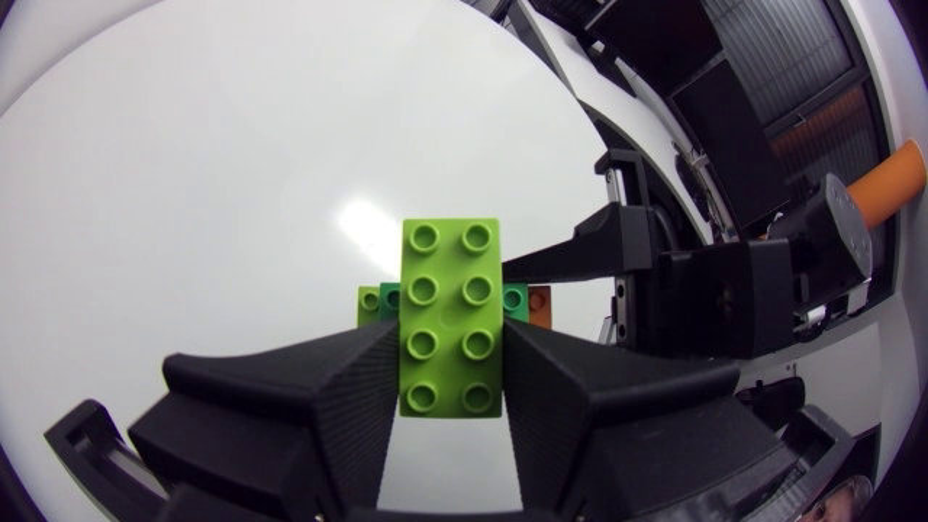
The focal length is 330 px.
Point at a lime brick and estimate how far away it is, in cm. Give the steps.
Pixel: (450, 315)
Opposite edges: (399, 318), (502, 318)
Span in pixels = 502 - 399 = 103 px
Physical span ~ 3.0 cm
Distance = focal length * physical span / span in pixels = 330 * 3.0 / 103 = 9.6 cm
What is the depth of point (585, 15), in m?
0.976
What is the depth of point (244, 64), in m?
0.310
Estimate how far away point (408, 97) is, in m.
0.431
